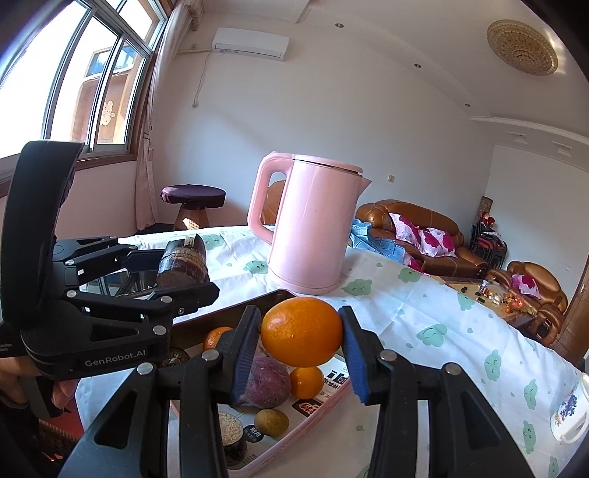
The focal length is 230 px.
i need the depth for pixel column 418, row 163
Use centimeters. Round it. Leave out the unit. 270
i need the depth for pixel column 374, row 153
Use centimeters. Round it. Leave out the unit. 252
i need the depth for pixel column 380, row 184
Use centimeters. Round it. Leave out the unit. 270
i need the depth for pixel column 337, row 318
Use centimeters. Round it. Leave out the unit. 10
